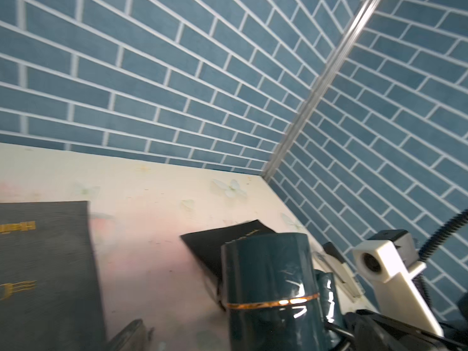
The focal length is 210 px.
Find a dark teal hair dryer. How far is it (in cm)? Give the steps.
Pixel: (268, 315)
Opposite edges: (227, 313), (318, 302)
Span in the image = sqrt((318 - 227)^2 + (313 - 302)^2) = 92 px
Real span: about 5.8 cm
Distance = focal length * real span / span in the image = 210 * 5.8 / 92 = 13.2 cm
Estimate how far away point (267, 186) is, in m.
0.788
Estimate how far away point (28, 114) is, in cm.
36.1
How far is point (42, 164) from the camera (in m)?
0.361
